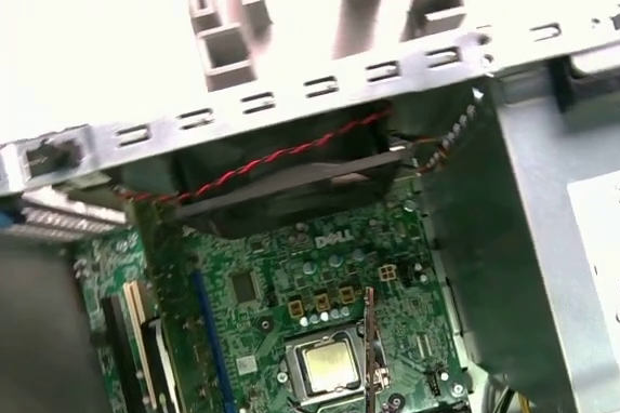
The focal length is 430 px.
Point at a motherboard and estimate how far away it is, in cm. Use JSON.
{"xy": [229, 340], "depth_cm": 29.9}
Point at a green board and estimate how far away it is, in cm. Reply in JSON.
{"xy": [330, 256], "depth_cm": 29.4}
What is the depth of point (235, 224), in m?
0.22
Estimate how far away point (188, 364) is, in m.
0.24
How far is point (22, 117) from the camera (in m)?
0.31
